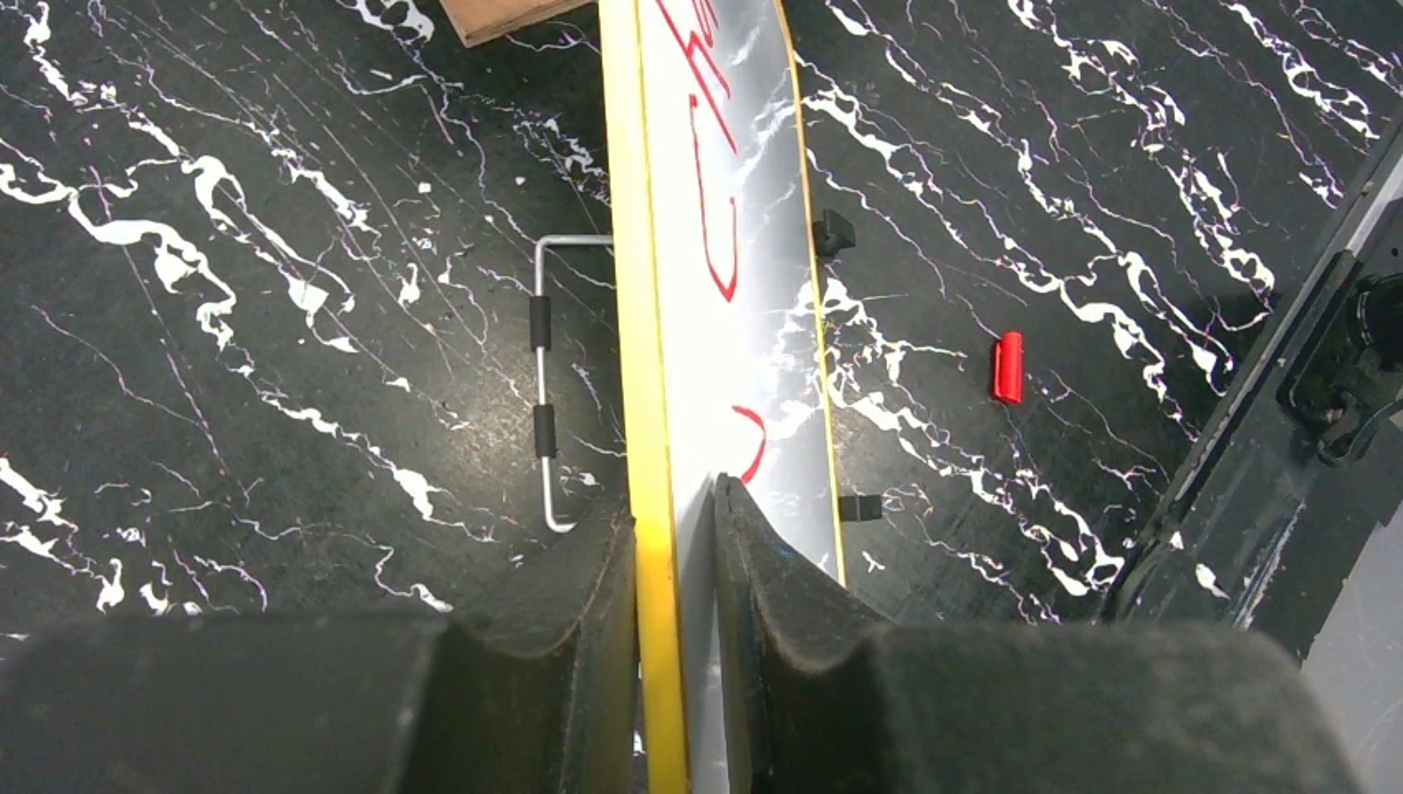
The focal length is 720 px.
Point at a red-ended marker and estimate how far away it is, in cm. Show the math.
Location: (1010, 346)
Opposite edges: (1008, 333), (1008, 402)
Size in pixels = 402 − 333 = 69 px
Real size ≈ 4.1 cm
Depth = focal length × real size / size in pixels = 720 × 4.1 / 69 = 42.8 cm
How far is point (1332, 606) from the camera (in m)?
0.458
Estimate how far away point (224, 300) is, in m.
0.341
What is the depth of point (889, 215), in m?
0.424
